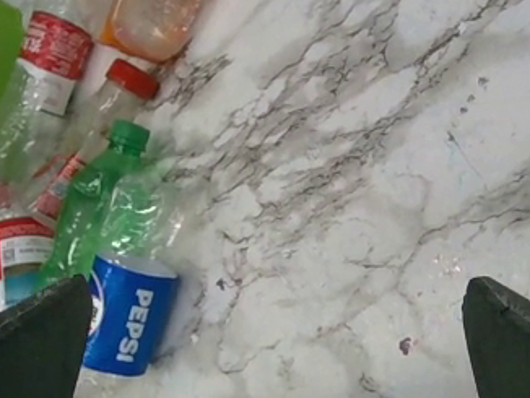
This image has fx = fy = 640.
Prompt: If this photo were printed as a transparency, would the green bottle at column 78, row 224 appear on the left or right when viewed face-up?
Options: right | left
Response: left

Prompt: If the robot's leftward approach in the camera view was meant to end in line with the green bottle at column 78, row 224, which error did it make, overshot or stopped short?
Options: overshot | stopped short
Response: stopped short

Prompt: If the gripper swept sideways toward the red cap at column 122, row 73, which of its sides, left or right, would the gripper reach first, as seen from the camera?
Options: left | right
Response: right

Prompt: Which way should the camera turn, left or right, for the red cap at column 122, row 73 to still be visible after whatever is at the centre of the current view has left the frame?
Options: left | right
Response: left

